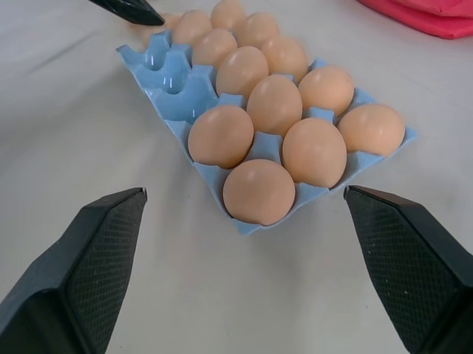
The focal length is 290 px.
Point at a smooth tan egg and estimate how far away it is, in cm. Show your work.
Pixel: (259, 188)
Edges: (224, 186), (294, 196)
Size in pixels = √((294 − 224)² + (196 − 186)²) = 71 px
True size ≈ 2.7 cm
Depth = focal length × true size ÷ size in pixels = 290 × 2.7 ÷ 71 = 11.0 cm
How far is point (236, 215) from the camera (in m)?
0.112
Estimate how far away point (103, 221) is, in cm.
6.7
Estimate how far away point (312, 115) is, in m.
0.139
